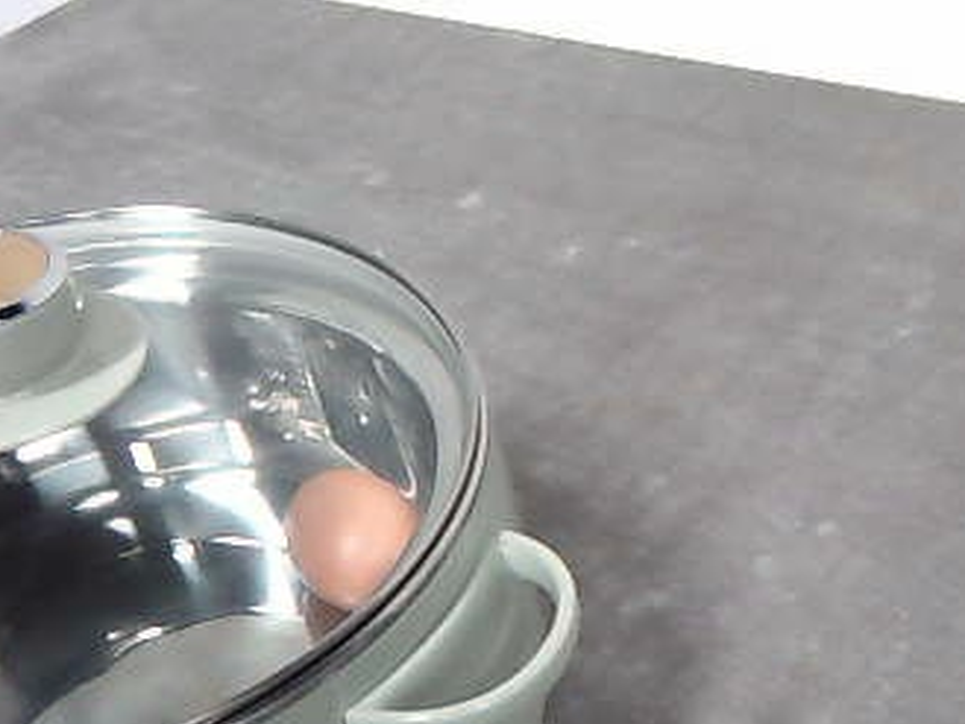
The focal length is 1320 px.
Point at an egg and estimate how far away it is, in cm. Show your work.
Location: (347, 517)
Endpoints: (302, 572), (389, 485)
Apparent size = sqrt((389 - 302)^2 + (572 - 485)^2) = 123 px
Real size: about 4.0 cm
Depth = focal length * real size / apparent size = 1320 * 4.0 / 123 = 42.9 cm
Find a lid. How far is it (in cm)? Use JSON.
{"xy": [74, 391], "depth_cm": 33.2}
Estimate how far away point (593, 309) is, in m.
0.641
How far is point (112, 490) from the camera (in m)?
0.444
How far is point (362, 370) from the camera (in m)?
0.426
